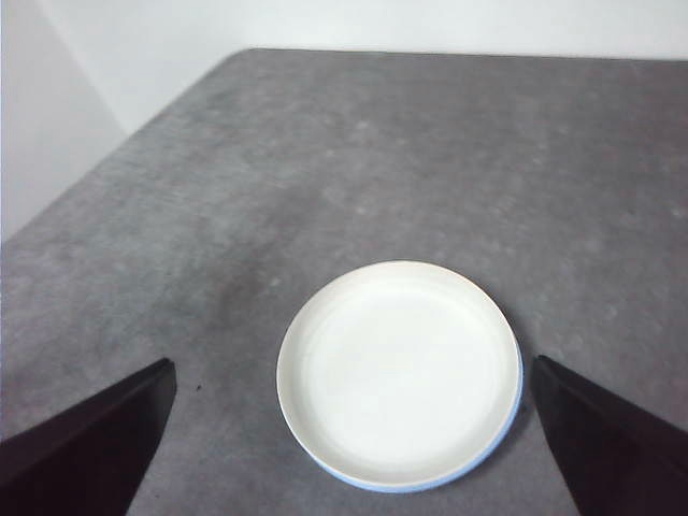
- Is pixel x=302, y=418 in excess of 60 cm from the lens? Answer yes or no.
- no
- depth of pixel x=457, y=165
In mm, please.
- 598 mm from the camera.
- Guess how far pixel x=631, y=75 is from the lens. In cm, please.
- That's 62.3 cm.
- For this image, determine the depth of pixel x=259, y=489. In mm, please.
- It's 397 mm away.
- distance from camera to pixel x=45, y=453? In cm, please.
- About 7.9 cm from the camera.
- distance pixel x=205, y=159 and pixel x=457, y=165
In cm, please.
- 39.4 cm or so.
